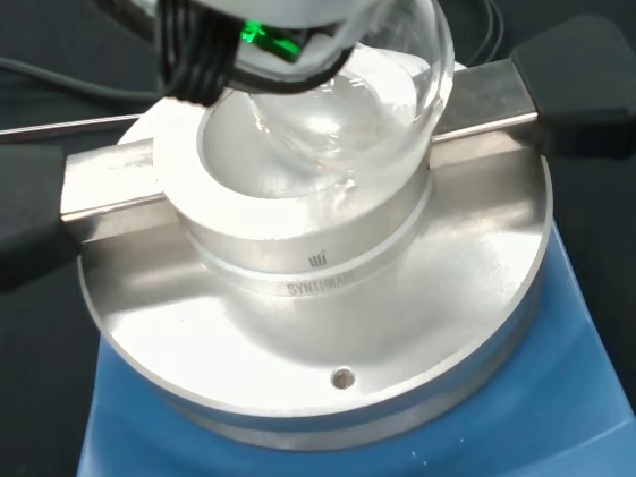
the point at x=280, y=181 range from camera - 19.2 centimeters.
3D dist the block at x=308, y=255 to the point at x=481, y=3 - 26.8 centimeters.
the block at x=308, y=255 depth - 17.7 centimeters.
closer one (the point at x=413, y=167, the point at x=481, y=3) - The point at x=413, y=167.
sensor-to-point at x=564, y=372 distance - 19.9 centimeters.
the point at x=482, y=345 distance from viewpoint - 17.4 centimeters.
